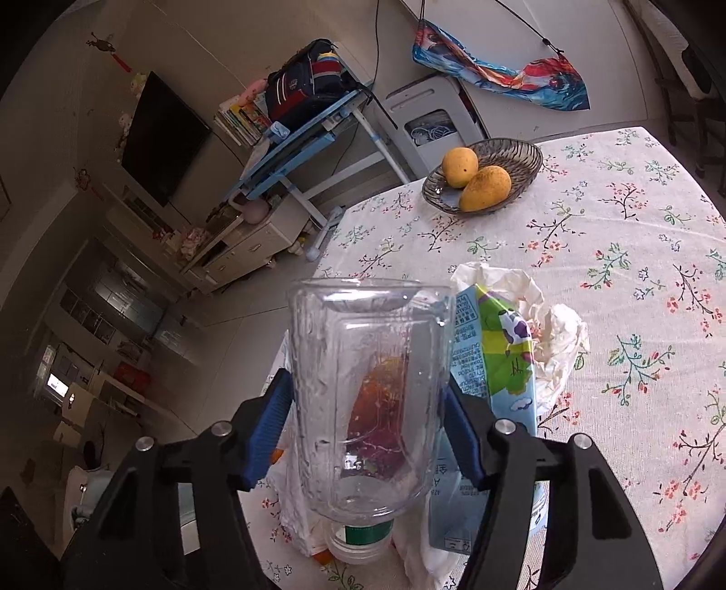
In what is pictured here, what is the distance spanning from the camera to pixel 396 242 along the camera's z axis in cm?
31.6

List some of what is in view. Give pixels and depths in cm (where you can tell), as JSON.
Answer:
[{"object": "floral-cloth tabletop", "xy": [613, 236]}, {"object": "milk carton", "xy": [495, 359], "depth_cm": 11.4}, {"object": "clear plastic bottle", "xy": [368, 386]}]

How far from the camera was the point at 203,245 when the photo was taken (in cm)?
195.3

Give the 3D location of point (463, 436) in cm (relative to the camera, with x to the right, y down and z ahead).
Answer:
(3.1, 4.1, 7.6)

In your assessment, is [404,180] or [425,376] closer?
[425,376]

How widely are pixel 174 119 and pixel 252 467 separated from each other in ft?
7.028

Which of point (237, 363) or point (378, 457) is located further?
point (237, 363)

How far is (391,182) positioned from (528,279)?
1.421 metres

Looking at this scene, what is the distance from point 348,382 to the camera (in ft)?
0.290

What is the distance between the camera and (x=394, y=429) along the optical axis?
0.091m

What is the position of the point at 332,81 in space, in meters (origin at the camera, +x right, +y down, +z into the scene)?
(-0.106, -0.779, 0.739)

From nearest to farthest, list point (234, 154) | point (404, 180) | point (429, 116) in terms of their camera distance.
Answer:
point (429, 116)
point (404, 180)
point (234, 154)

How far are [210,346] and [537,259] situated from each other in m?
2.080

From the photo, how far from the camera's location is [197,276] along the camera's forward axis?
2.313 metres

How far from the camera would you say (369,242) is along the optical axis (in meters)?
0.352

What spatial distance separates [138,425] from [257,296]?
2420mm

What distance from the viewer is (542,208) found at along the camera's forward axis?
0.693 feet

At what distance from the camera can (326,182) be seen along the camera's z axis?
1.395 meters
